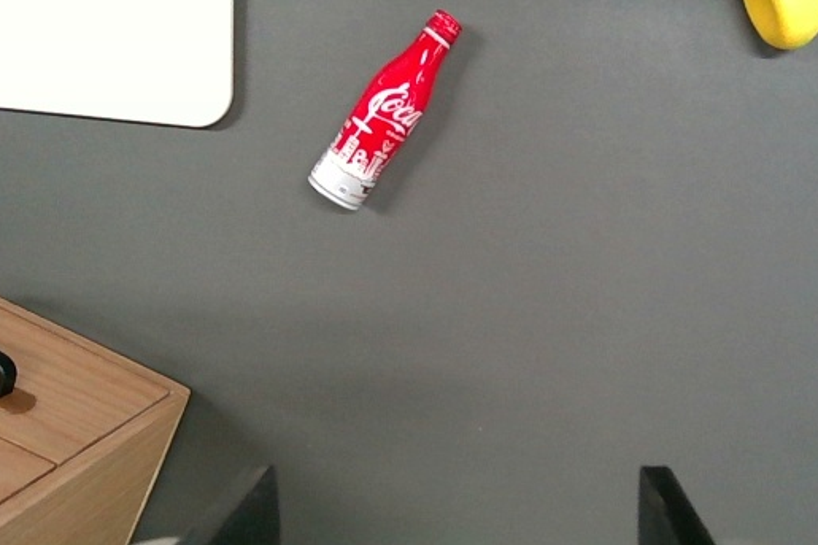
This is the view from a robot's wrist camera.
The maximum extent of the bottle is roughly 0.19m.
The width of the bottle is 0.05m.
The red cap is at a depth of 0.51m.
